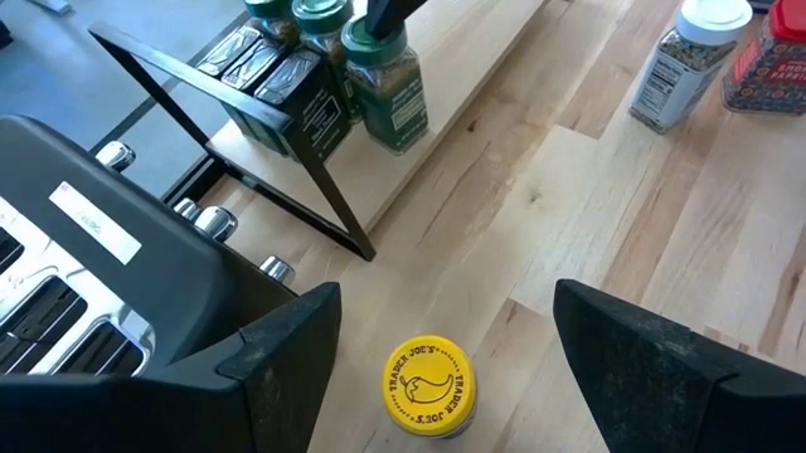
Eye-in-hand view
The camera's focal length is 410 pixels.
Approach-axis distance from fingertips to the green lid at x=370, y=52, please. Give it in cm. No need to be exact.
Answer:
about 20 centimeters
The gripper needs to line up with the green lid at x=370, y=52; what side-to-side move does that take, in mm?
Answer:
34 millimeters left
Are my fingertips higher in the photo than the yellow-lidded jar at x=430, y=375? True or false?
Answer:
true
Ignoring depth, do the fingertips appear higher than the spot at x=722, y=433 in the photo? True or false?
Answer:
true
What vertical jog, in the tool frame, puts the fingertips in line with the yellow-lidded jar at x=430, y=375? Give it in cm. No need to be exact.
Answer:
9 centimeters down
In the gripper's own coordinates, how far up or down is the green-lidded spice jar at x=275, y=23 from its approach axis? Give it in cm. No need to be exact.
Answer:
10 centimeters up
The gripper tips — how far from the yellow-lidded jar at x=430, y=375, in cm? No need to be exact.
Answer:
about 12 centimeters
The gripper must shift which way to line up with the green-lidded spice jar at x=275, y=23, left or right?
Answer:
left
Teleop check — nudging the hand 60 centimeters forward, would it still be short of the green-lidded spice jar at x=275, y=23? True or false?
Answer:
false
